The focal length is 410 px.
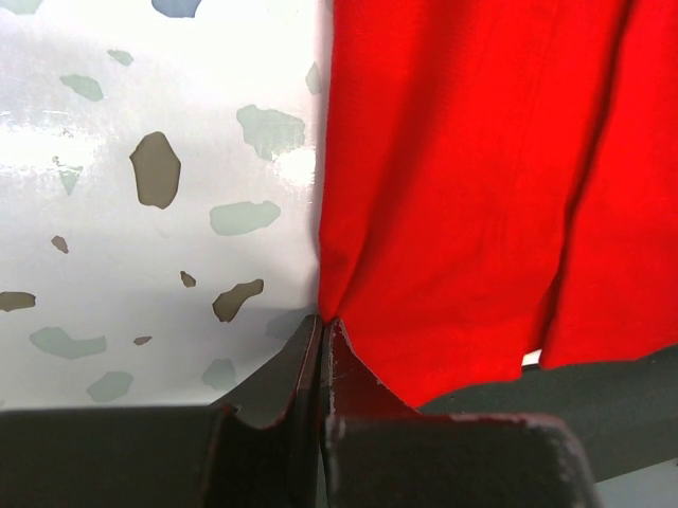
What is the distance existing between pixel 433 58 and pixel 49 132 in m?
0.10

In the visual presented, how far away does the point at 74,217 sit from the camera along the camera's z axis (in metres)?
0.11

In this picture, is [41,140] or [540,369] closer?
[41,140]

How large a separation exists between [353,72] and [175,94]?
0.05 m

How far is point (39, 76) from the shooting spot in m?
0.09

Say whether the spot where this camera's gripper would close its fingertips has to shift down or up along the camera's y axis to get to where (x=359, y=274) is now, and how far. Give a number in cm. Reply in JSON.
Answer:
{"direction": "up", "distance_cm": 1.8}

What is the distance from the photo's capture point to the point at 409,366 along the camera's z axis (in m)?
0.17

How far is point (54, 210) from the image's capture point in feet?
0.35

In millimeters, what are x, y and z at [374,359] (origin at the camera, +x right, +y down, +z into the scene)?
(11, 40, 161)

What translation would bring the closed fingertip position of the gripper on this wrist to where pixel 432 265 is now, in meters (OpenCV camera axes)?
(0.040, -0.022, 0.001)

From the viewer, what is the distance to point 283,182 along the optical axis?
0.409 ft

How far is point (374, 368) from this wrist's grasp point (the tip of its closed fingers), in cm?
3.1

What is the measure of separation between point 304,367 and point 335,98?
74 millimetres

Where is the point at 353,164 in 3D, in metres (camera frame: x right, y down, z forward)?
(0.002, -0.029, 0.127)

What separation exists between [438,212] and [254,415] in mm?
97

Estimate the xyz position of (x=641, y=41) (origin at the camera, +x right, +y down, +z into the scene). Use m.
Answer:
(0.102, -0.074, 0.141)

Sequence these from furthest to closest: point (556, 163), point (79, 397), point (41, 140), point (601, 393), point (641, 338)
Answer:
point (601, 393)
point (641, 338)
point (556, 163)
point (79, 397)
point (41, 140)

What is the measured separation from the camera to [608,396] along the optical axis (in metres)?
0.25

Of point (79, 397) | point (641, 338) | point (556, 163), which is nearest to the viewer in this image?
point (79, 397)

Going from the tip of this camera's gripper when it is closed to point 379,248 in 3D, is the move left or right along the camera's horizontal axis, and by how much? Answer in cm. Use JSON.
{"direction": "right", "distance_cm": 2.0}

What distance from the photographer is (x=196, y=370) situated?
0.466 ft

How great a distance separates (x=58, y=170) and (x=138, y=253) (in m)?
0.03

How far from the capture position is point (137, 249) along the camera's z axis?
0.386 ft

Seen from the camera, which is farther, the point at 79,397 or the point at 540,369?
the point at 540,369

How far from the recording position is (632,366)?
0.24 m

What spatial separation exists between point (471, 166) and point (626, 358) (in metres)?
0.15
